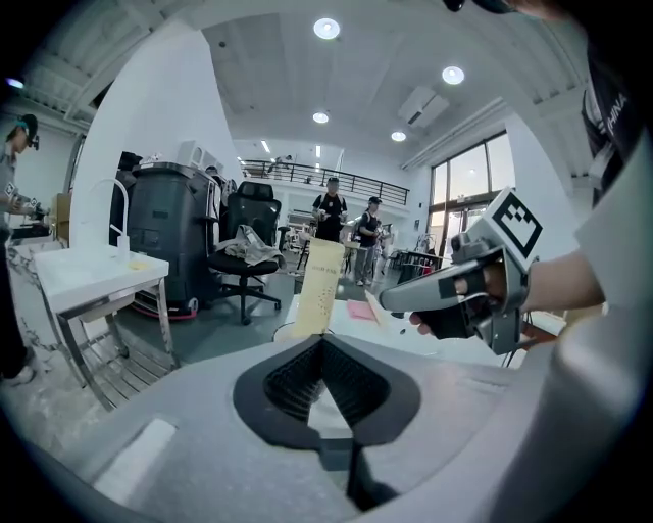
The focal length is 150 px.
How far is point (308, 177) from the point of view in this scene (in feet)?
19.139

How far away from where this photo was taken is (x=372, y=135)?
198.71 inches

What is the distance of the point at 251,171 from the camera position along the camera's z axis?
19.071 ft

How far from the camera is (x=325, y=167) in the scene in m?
5.985

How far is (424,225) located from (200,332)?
674.2 cm

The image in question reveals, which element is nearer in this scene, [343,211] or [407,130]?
[343,211]

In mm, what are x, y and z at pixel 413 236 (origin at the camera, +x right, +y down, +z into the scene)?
(3576, -941, 5696)

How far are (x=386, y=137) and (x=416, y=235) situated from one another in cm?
416.7

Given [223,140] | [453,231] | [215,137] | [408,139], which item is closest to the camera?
[215,137]

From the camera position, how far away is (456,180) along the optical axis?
153.69 inches

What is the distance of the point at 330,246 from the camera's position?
0.211m

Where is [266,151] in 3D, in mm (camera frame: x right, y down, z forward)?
(-2515, -4672, 5638)

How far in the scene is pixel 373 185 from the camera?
19.496 ft

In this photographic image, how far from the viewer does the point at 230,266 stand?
3.072 feet

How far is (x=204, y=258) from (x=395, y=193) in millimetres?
7001

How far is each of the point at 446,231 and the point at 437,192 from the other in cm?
173.5

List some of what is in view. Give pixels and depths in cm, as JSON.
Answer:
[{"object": "package", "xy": [319, 292], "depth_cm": 19.4}]

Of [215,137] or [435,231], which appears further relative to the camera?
[435,231]
